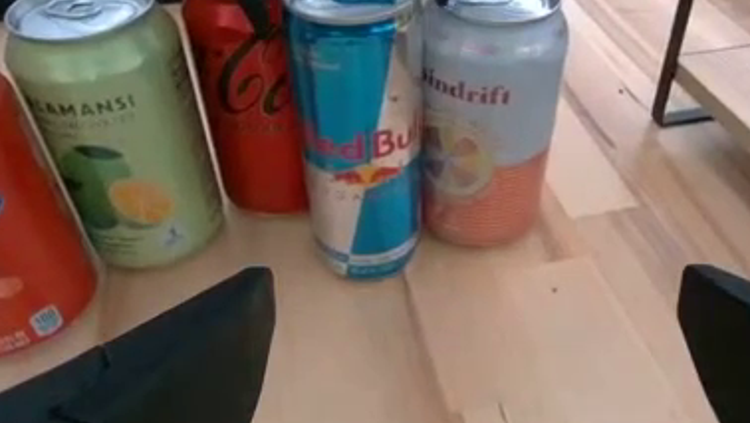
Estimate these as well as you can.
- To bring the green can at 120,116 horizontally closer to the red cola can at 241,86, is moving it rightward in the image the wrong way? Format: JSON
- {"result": "no"}
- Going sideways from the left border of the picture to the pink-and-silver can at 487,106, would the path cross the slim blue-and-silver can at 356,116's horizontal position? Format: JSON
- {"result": "yes"}
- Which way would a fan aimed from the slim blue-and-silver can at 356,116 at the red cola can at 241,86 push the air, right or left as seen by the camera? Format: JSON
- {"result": "left"}
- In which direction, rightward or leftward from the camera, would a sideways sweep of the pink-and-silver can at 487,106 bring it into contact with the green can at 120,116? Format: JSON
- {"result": "leftward"}
